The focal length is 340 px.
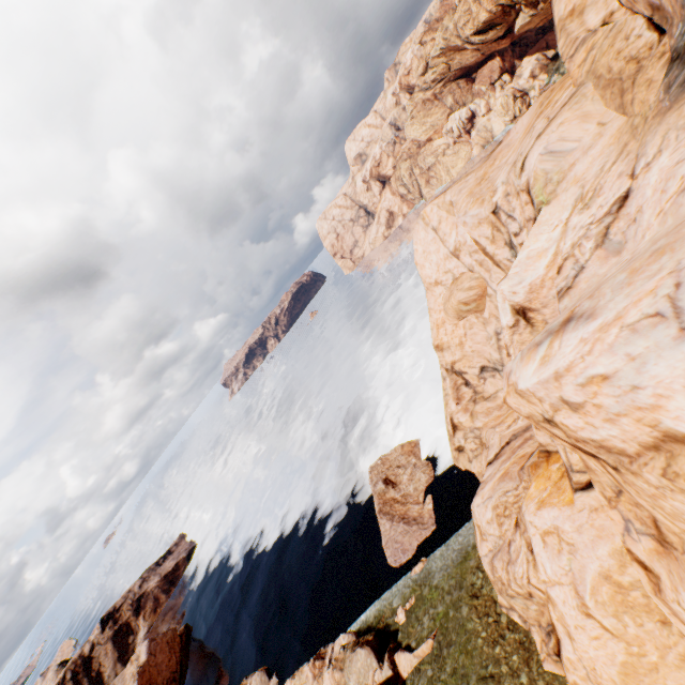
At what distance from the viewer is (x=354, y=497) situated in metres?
46.3

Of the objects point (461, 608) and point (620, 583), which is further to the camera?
point (461, 608)

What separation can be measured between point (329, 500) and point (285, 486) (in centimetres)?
1891

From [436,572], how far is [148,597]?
271ft

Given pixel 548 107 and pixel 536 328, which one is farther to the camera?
pixel 548 107

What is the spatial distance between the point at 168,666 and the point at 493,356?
208 feet

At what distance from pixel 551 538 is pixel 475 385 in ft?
68.3

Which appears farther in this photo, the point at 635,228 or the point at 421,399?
the point at 421,399

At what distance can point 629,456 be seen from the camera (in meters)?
7.10

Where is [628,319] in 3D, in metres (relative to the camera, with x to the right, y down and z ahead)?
(5.32, -0.43, 6.36)

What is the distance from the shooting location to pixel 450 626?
23.6 m

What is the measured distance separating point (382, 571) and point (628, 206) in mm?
36545

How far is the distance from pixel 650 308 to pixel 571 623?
1573cm

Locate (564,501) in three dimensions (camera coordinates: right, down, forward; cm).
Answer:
(986, 706, 1520)

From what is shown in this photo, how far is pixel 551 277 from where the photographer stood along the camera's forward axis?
13.4m

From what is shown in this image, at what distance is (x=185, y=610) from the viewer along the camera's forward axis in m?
67.0

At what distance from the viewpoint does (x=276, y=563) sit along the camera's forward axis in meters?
51.4

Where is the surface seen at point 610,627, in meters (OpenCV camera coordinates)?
(10.18, 10.83, 13.01)

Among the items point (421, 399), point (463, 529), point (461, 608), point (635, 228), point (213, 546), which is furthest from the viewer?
point (213, 546)

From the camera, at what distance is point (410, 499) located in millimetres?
37188

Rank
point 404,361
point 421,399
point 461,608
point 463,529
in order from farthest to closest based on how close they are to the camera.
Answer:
point 404,361, point 421,399, point 463,529, point 461,608

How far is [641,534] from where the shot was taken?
8562 mm

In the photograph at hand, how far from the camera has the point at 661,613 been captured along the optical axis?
465 inches
